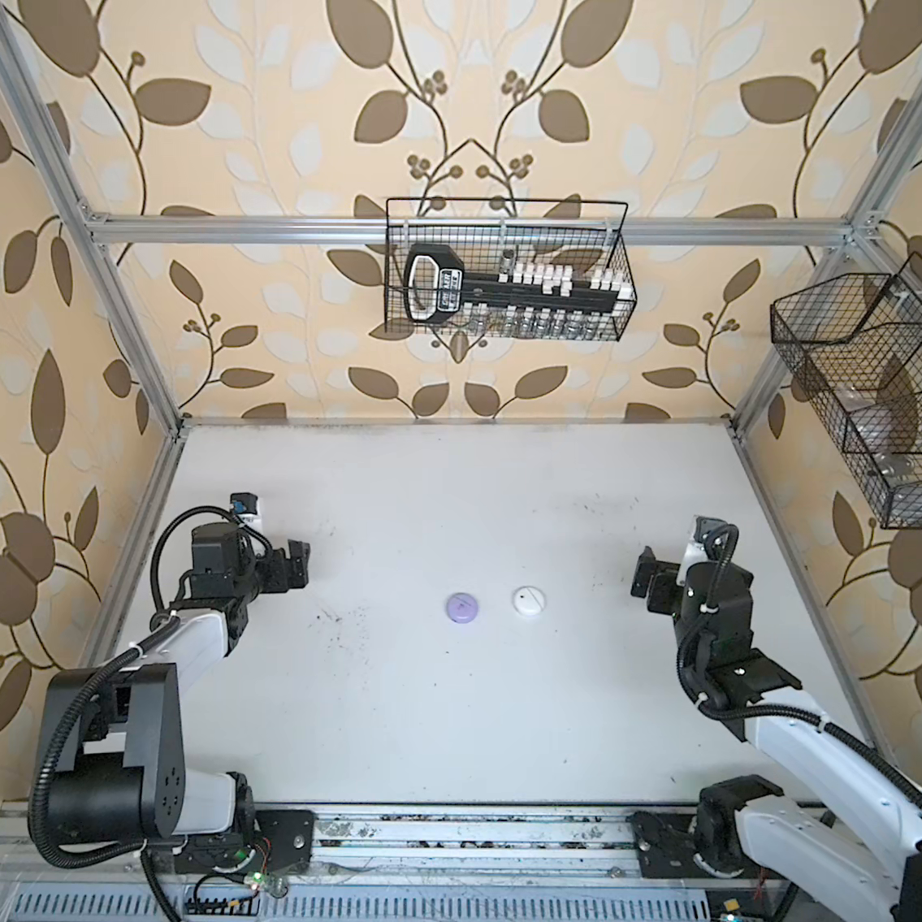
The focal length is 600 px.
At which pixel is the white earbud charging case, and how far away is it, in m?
(530, 600), 0.955 m
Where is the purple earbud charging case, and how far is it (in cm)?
(461, 608), 94.3 cm
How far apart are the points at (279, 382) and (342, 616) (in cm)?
49.8
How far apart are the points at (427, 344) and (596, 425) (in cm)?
39.1
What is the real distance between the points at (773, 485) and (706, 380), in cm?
24.5
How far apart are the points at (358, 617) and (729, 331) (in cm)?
83.6
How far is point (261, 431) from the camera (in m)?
1.224
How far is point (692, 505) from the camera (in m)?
1.097
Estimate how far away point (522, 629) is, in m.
0.945
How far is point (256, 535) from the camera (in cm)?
80.9
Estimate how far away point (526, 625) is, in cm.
94.6
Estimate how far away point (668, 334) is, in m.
1.102
